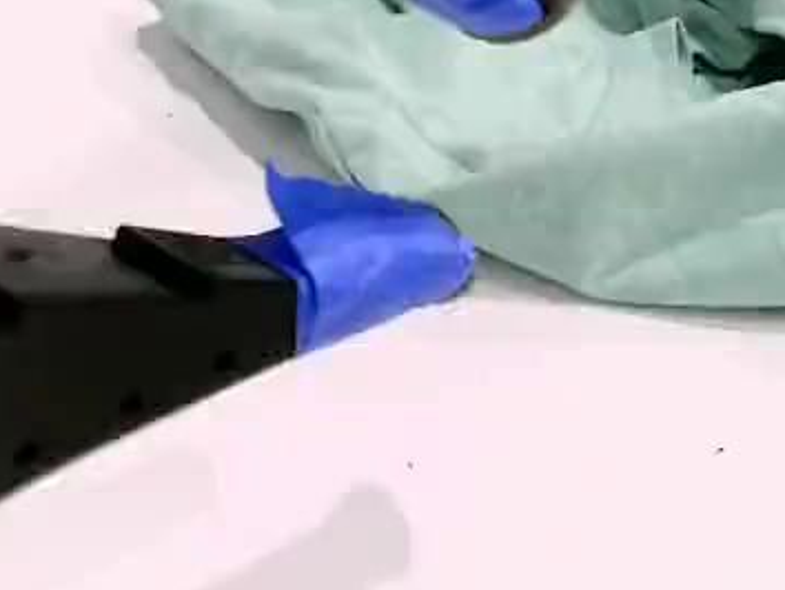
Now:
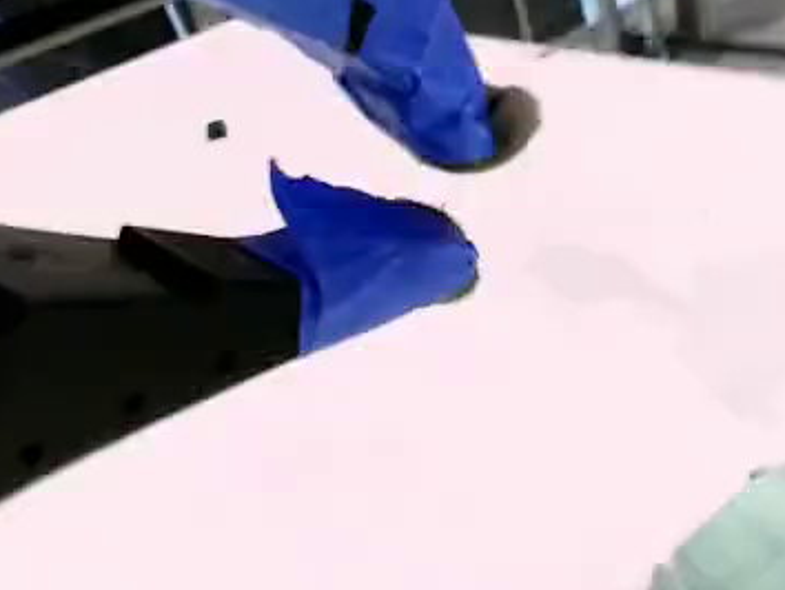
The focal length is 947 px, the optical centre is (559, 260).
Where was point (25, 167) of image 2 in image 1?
out of view
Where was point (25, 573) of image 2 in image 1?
out of view
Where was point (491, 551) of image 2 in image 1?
out of view
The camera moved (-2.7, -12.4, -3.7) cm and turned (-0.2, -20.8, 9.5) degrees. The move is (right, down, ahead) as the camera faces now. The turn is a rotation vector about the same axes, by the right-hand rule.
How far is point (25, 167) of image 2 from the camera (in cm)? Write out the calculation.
Same point in image 1: out of view, so can't triangulate
Depth ~ 69.0 cm
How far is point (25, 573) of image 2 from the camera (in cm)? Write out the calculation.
Same point in image 1: out of view, so can't triangulate
Depth ~ 35.9 cm
